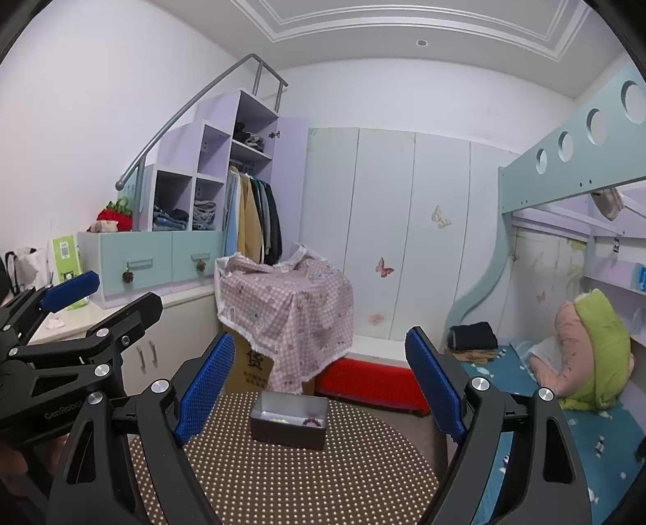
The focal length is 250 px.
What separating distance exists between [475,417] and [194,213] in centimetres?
139.8

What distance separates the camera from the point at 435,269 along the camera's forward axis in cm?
159.1

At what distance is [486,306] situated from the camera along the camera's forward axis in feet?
4.825

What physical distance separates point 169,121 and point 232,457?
51.19 inches

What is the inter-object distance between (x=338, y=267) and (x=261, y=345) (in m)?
0.887

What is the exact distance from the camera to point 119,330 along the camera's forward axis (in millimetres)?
93

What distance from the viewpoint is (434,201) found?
155.5 cm

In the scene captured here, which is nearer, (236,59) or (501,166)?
(501,166)

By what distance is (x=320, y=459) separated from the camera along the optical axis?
1.207ft

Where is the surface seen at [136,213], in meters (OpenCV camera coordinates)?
(-0.793, -0.215, 0.860)

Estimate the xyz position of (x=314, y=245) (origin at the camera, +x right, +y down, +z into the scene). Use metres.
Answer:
(-0.059, -0.123, 1.839)

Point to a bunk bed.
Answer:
(589, 433)

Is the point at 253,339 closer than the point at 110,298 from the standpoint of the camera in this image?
No

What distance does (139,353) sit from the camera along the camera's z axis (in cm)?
77.4

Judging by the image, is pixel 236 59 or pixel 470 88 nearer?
pixel 470 88

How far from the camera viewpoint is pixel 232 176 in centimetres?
138.4

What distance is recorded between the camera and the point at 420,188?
1.577 m

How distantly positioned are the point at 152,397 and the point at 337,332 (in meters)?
1.485

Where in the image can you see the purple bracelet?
(315, 422)
